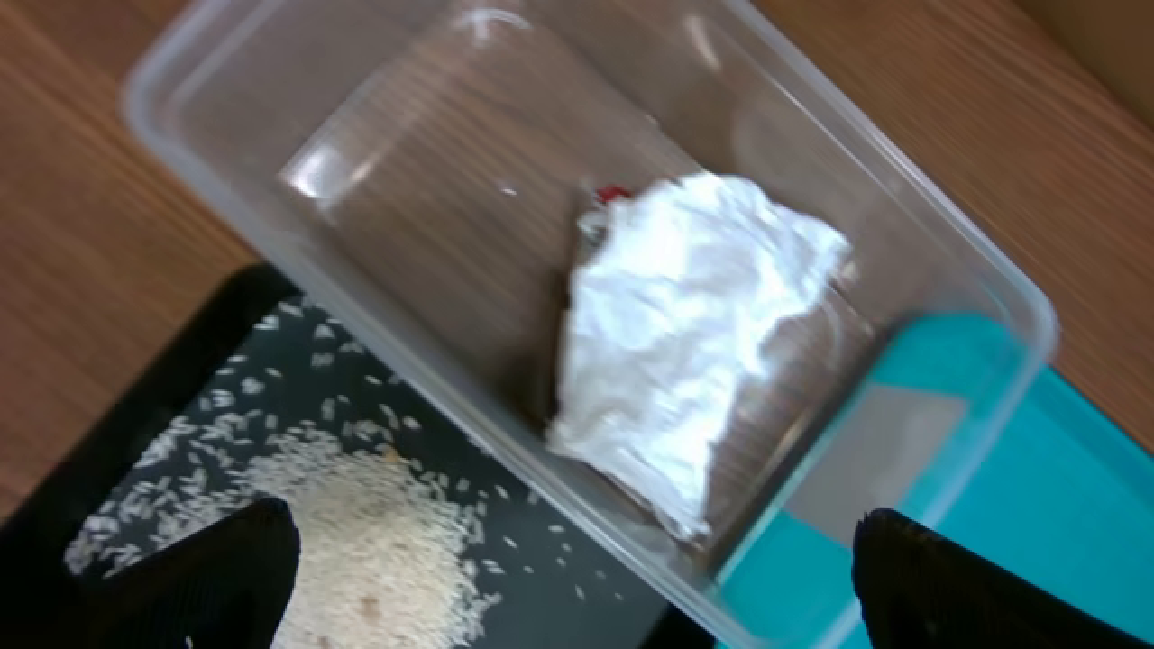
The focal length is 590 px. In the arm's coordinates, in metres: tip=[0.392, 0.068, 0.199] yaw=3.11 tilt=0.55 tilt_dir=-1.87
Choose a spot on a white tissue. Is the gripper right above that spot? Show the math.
White tissue: pixel (714, 262)
Where the gripper would land: (522, 441)
Offset right in the image: about 0.092 m
Offset up in the image: about 0.077 m
Image right, in the arm's axes = (cos(yaw), sin(yaw)) = (cos(3.11), sin(3.11)) = (-1.000, 0.032)
Image up, in the arm's axes = (-sin(yaw), cos(yaw)) = (-0.032, -1.000)
Move = offset right * image right + offset up * image up = 0.092 * (-1.000, 0.032) + 0.077 * (-0.032, -1.000) = (-0.094, -0.074) m
Goal = tip + move = (0.392, 0.068) + (-0.094, -0.074) = (0.298, -0.006) m
Length of the move = sqrt((-0.094)^2 + (-0.074)^2) = 0.120 m
Lined up (within 0.02 m)? 0.120 >= 0.02, so no
